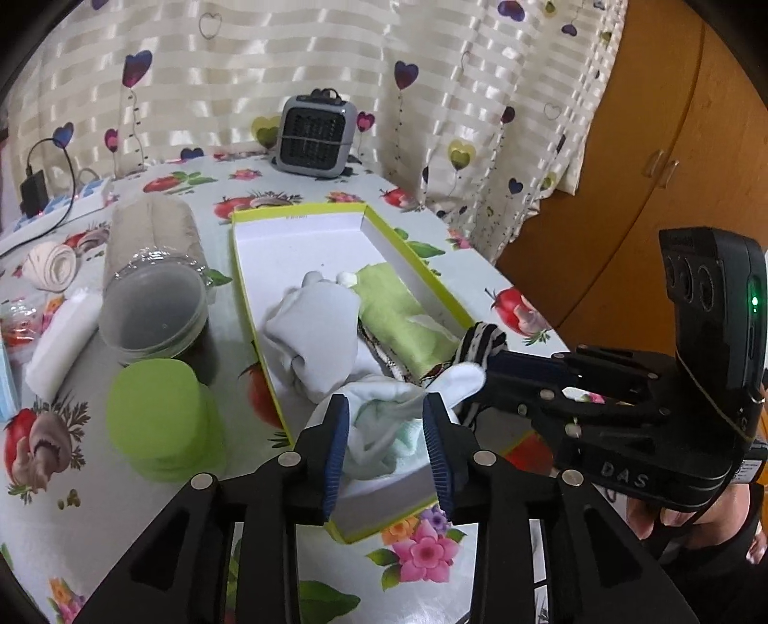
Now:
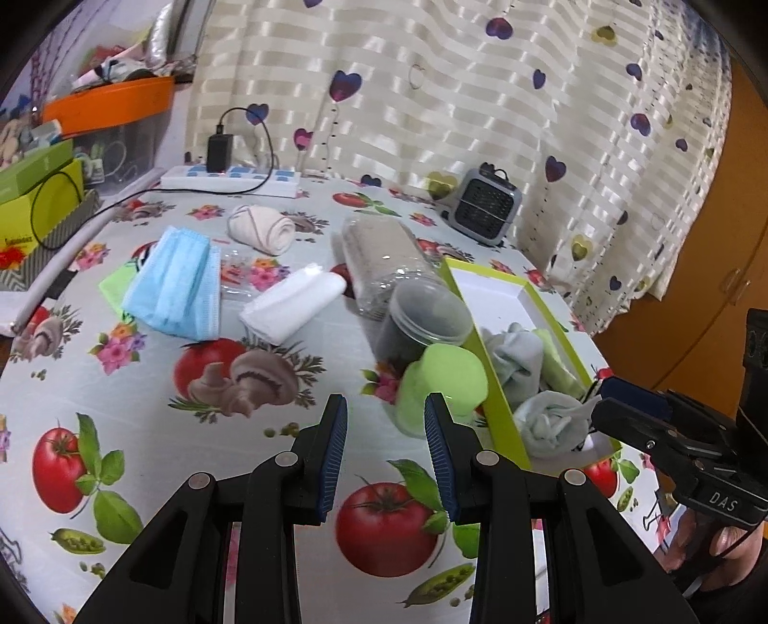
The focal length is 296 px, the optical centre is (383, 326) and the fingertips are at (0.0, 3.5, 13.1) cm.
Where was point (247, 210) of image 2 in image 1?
[28, 255]
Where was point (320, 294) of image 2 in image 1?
[77, 324]
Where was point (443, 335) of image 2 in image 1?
[149, 346]
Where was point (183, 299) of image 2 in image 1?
out of view
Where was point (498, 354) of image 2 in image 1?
[267, 336]
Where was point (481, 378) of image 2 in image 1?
[184, 405]
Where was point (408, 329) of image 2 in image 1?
[111, 351]
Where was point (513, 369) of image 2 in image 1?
[289, 356]
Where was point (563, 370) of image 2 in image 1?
[411, 323]
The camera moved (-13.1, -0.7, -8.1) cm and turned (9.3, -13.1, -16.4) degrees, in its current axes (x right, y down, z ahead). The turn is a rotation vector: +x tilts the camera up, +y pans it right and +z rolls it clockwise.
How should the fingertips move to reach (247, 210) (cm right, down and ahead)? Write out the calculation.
Match in image 1: (28, 255)
Lens distortion: too large to triangulate
Depth ~ 28.3 cm
Right of the camera ~ -14.9 cm
Down from the camera ~ -12.8 cm
From the fingertips = (right, down, depth) - fingertips = (-14.9, -12.8, 28.3) - (0.0, 3.5, 13.1) = (-14.9, -16.3, 15.2) cm
Would the fingertips close on that exact spot? no
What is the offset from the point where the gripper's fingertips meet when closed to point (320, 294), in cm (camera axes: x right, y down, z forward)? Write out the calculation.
Match in image 1: (77, 324)
Lens distortion: too large to triangulate
Depth ~ 26.5 cm
Right of the camera = (x - centre x) * depth / focal length = (320 - 383) * 26.5 / 296 = -5.6 cm
Down from the camera = (y - centre y) * depth / focal length = (294 - 326) * 26.5 / 296 = -2.9 cm
From the fingertips = (right, down, depth) - fingertips = (-5.6, -2.9, 26.5) - (0.0, 3.5, 13.1) = (-5.6, -6.4, 13.4) cm
Would the fingertips close on that exact spot? no
